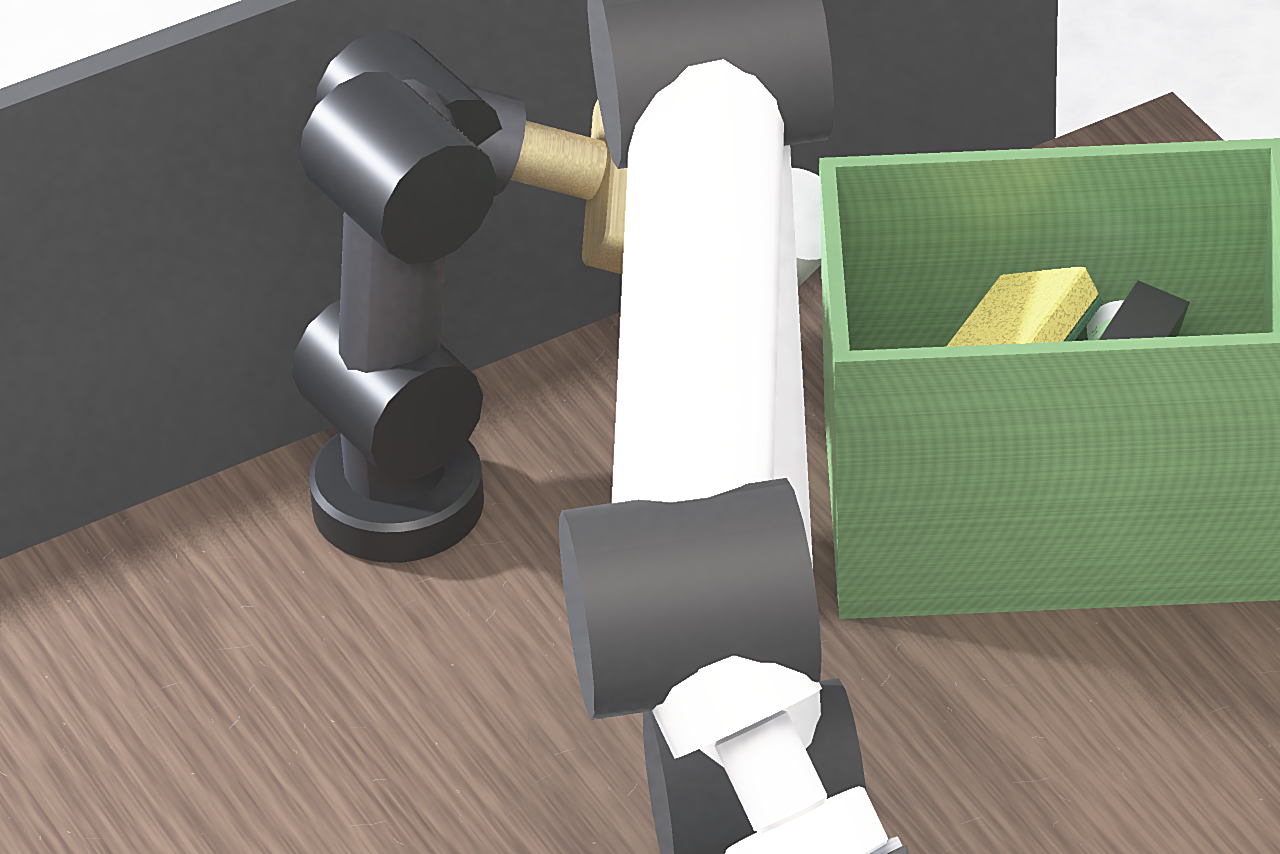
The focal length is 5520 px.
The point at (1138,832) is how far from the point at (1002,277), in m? ~0.40m
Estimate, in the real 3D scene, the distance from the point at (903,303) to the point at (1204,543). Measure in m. ~0.27m
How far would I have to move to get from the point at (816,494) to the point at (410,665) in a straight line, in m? ~0.30m
